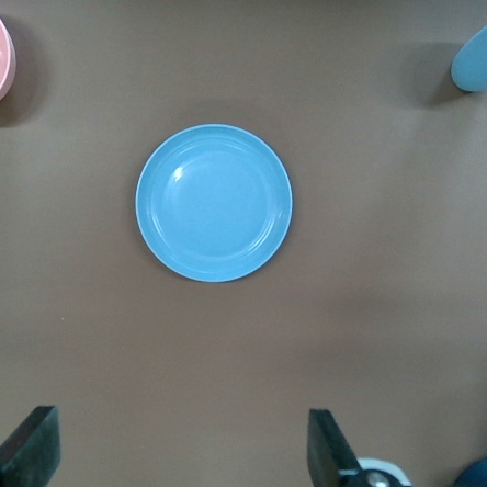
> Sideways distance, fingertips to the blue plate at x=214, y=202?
Right: 1.3cm.
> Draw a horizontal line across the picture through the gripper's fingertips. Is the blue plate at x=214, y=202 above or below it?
Above.
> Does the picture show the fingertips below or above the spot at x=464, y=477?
Above.
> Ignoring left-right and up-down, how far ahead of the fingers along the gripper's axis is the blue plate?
40.6cm.
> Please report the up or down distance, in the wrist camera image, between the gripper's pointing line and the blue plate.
Up: 9.5cm.
